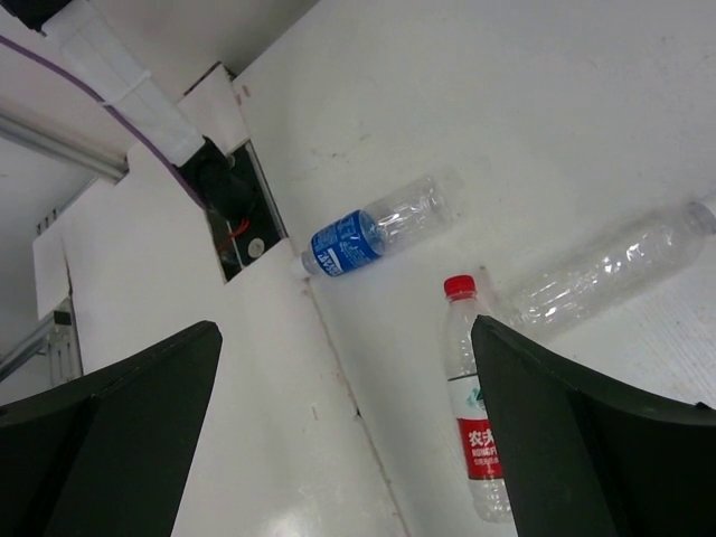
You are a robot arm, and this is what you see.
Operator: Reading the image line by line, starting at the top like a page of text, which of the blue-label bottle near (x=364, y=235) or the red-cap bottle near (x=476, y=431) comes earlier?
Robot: The blue-label bottle
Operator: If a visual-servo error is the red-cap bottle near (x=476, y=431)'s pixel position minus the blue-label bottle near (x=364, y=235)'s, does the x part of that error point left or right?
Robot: Right
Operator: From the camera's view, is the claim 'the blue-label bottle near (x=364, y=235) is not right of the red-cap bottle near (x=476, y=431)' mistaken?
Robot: No
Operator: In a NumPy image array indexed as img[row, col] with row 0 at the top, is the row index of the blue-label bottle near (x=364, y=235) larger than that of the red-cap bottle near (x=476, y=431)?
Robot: No
